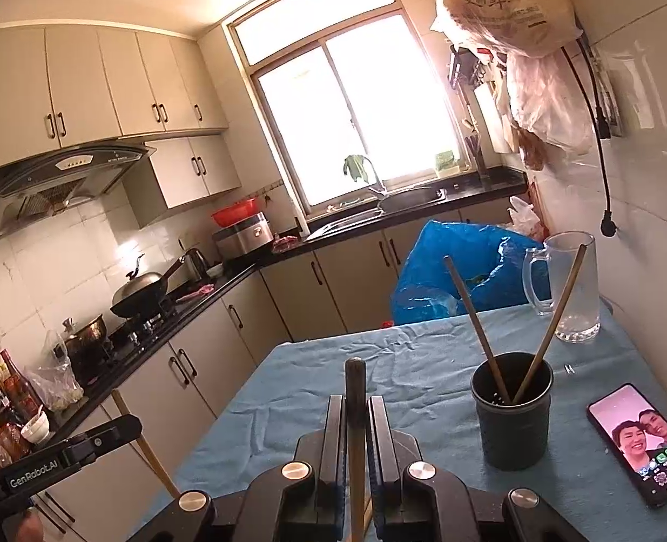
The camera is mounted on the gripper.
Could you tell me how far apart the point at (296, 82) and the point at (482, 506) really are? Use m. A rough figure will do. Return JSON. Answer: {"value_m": 2.4}
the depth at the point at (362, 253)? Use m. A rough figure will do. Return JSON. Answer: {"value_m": 1.6}
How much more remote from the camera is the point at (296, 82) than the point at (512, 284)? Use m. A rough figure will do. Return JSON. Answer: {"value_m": 1.4}
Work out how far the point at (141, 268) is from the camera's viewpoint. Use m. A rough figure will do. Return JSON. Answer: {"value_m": 1.7}
